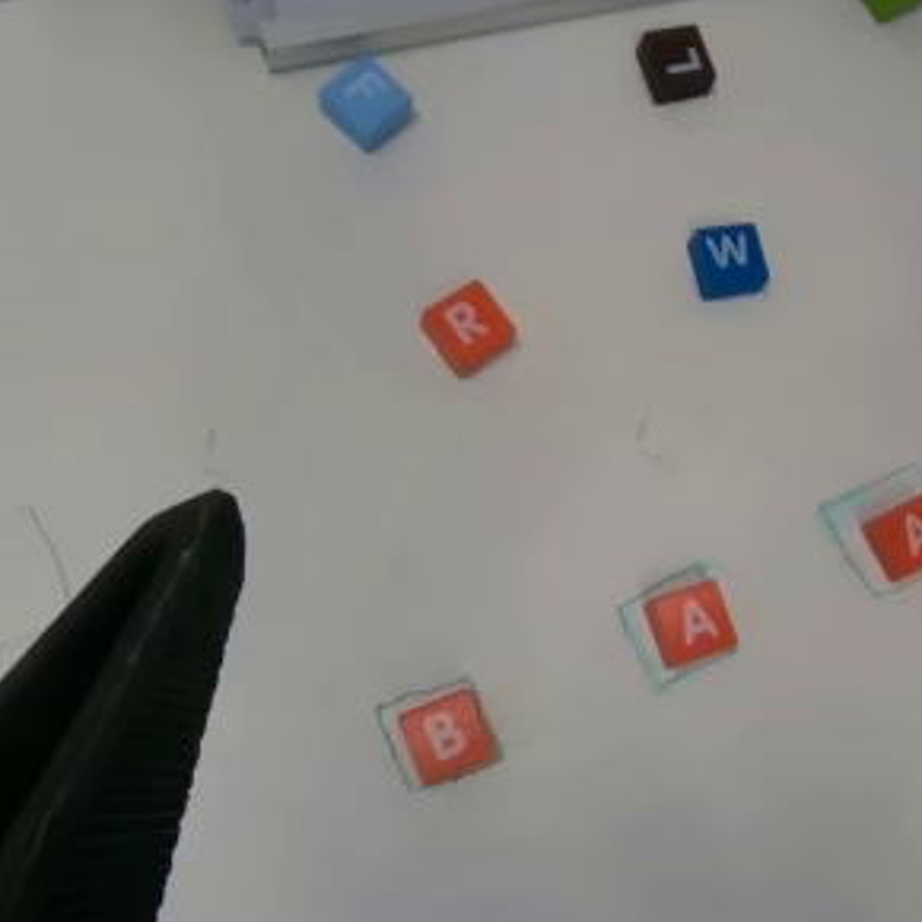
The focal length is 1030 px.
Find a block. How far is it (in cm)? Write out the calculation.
Location: (364, 103)
Opposite edges: (338, 74), (397, 133)
Span in the image = sqrt((397 - 338)^2 + (133 - 74)^2) = 83 px
True span ≈ 3.5 cm
Distance = focal length * true span / span in the image = 1030 * 3.5 / 83 = 43.4 cm
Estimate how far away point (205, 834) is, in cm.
38.9
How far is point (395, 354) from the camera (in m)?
0.445
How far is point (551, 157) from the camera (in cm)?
48.0
